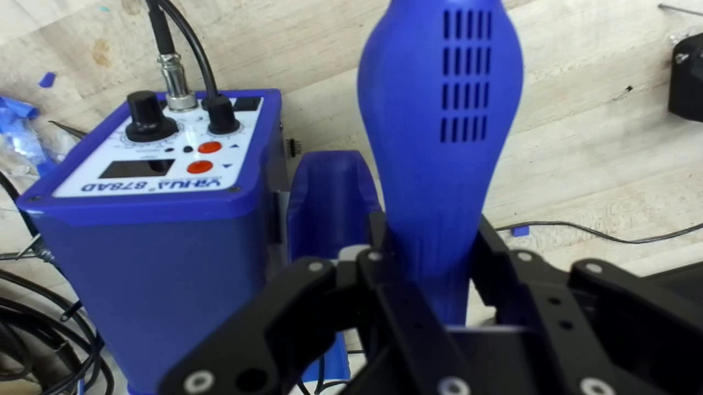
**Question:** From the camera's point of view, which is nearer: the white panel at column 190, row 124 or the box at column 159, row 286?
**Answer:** the box

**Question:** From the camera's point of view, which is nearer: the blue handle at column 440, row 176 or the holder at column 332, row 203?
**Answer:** the blue handle

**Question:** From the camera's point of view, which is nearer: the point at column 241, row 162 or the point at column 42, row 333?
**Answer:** the point at column 241, row 162

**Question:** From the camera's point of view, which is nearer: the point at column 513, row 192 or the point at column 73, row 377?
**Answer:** the point at column 513, row 192

